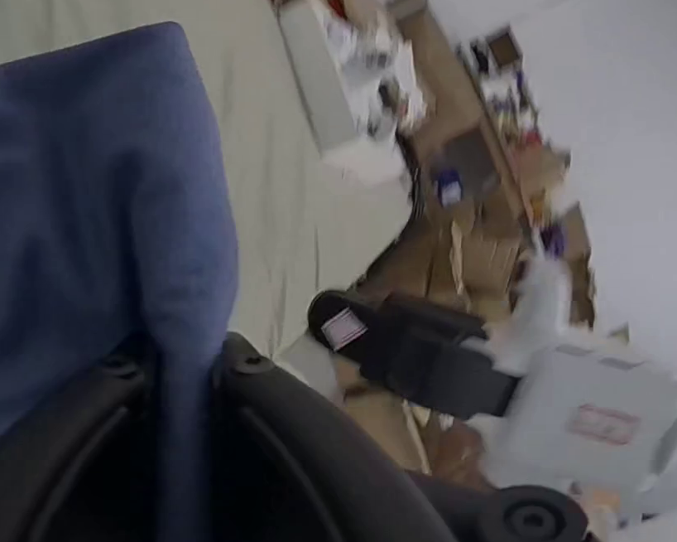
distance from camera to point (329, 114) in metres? That's 0.65 metres.
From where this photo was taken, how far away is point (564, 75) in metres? Depth: 2.76 metres.
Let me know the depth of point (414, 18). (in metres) 1.62 metres, roughly.
